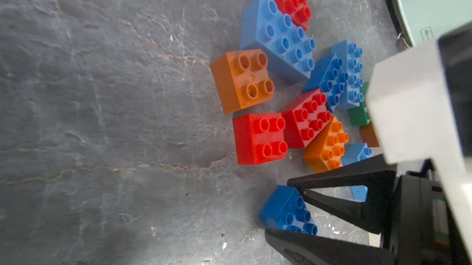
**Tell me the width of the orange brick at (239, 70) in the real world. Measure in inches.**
1.4

